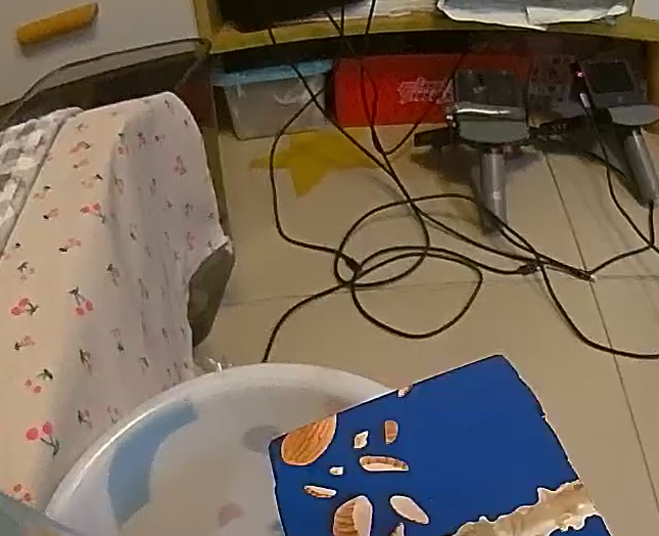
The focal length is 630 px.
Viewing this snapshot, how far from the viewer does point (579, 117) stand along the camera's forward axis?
799mm

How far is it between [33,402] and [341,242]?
21.04 inches

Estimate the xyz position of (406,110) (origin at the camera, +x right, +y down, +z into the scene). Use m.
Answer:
(0.100, -0.233, 0.907)

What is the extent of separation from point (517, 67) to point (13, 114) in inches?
25.69

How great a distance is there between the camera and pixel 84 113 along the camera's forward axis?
0.46 meters

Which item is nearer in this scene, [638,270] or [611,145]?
[638,270]

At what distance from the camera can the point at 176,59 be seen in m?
0.80

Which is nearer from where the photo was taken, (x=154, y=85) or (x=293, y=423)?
(x=293, y=423)

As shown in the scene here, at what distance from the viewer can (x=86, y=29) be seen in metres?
0.76

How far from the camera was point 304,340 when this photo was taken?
666 millimetres

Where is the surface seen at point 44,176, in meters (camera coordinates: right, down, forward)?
(-0.195, -0.074, 0.399)

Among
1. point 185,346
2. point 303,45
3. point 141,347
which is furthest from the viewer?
point 303,45

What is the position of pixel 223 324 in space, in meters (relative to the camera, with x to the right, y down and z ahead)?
(-0.119, 0.058, 0.700)

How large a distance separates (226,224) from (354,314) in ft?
0.67

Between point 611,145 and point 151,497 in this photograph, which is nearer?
point 151,497

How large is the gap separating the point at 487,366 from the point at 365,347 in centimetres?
51.4

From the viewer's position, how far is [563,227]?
0.75 m

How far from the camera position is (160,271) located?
18.43 inches

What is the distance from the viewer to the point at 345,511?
0.12m

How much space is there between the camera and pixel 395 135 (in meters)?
0.91

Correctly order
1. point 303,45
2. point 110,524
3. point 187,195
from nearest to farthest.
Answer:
point 110,524
point 187,195
point 303,45

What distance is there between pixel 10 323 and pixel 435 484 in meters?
0.26

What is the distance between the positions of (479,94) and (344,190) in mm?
213
